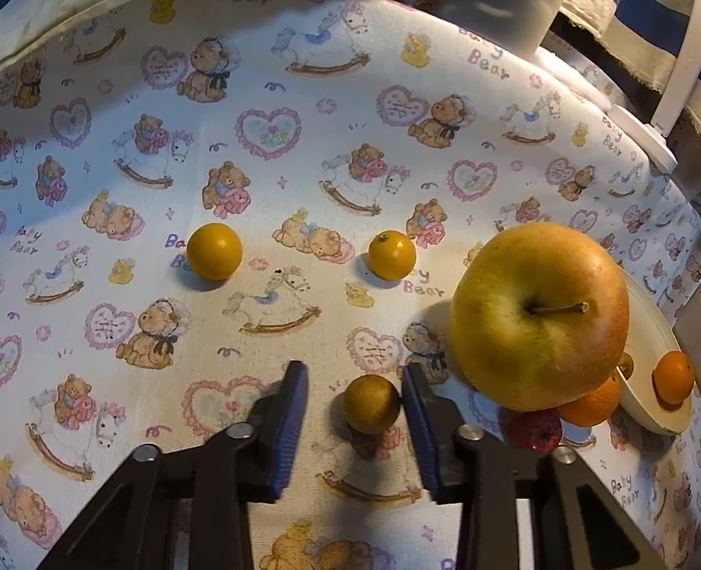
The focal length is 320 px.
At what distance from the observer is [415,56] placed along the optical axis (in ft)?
0.432

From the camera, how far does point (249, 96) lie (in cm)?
14.2

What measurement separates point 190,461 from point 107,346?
8.6 cm

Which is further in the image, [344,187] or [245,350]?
[344,187]

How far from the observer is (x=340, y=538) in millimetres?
92

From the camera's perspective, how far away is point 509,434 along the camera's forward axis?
0.132 m

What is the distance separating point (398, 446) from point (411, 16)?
0.669 feet

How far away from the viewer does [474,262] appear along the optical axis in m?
0.142

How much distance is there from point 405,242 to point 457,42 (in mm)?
118

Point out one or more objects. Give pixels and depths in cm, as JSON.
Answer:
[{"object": "dark red fruit", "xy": [536, 427], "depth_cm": 12.2}, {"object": "big yellow apple", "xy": [536, 315], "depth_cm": 11.0}, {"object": "small yellow-brown fruit", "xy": [371, 403], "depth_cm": 11.5}]

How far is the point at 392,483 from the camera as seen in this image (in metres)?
0.112

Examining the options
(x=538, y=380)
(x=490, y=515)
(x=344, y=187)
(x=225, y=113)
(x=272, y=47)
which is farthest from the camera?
(x=344, y=187)

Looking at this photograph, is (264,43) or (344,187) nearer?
(264,43)

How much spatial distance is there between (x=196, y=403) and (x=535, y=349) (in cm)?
13.4

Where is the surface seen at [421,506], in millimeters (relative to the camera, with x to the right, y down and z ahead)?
(29, 90, 107)

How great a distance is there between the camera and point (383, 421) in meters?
0.115

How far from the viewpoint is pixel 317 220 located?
19.6 centimetres

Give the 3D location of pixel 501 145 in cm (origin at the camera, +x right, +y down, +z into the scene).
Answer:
(9.6, -8.9, 17.6)
